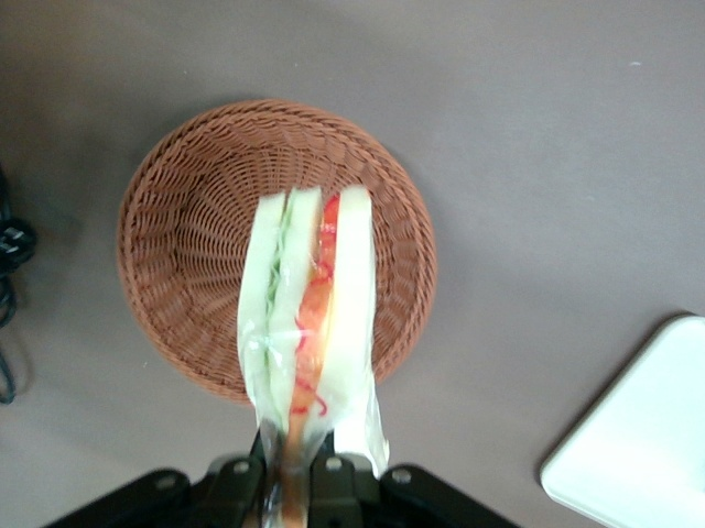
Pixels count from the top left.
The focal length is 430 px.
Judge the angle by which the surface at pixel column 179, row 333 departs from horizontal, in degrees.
55
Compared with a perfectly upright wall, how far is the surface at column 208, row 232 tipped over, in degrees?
86
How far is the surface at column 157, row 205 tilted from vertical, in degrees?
26
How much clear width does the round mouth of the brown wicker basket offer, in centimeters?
26.5
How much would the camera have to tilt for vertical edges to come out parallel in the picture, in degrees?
73
